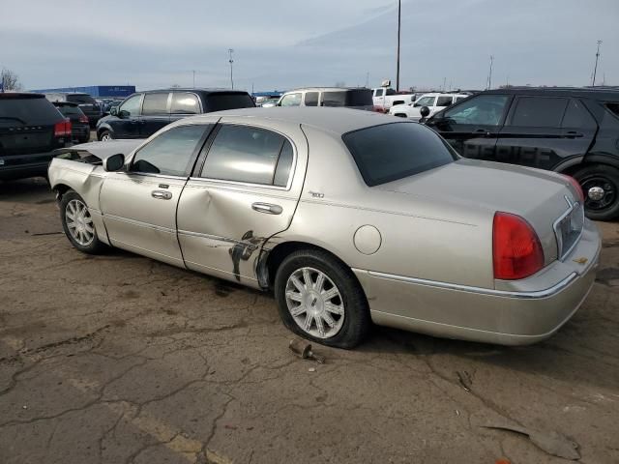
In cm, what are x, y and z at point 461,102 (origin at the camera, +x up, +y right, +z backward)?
(190, 224, -741)

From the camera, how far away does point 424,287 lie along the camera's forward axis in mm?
2867

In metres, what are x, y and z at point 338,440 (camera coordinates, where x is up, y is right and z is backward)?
(-1.05, 0.14, -2.54)

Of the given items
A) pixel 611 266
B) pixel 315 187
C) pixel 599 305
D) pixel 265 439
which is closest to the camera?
pixel 265 439

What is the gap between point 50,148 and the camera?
850 centimetres

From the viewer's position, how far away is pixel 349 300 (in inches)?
125

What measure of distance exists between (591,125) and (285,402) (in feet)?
18.2

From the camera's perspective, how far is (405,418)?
2703 millimetres

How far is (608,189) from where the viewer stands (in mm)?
6395

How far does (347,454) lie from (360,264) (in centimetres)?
107

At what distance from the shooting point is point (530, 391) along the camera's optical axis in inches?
115

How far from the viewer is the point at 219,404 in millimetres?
2850

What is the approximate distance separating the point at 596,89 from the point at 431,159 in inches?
163

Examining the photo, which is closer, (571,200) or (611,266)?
(571,200)

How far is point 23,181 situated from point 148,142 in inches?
289

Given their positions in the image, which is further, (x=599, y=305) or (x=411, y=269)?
(x=599, y=305)

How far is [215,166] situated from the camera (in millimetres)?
3896

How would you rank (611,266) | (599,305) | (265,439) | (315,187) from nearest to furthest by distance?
(265,439), (315,187), (599,305), (611,266)

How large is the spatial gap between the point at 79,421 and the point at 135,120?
9.25 metres

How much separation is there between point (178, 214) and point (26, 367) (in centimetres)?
150

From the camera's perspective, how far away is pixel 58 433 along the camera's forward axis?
8.66ft

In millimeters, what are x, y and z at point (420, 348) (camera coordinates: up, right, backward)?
(-793, 754, -3436)

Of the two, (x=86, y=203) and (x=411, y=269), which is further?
(x=86, y=203)
